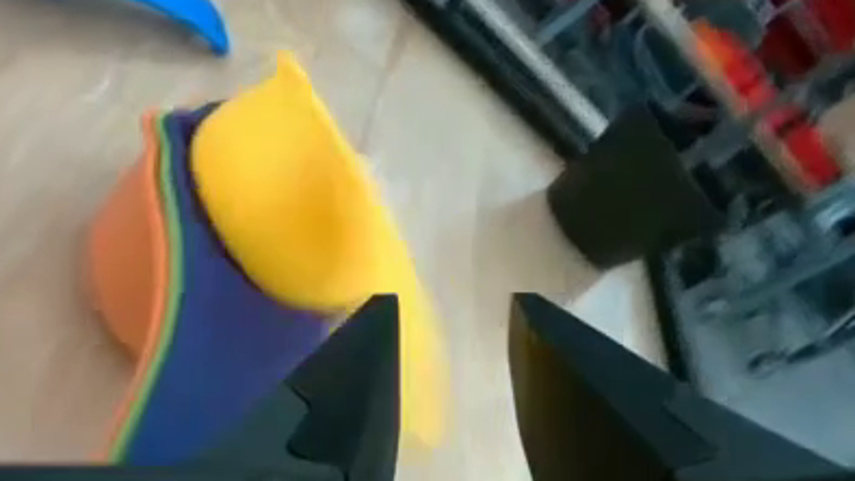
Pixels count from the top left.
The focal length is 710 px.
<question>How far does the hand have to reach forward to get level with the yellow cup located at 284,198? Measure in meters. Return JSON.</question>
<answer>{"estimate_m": 0.058}</answer>
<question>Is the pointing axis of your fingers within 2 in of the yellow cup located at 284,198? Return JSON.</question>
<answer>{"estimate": true}</answer>
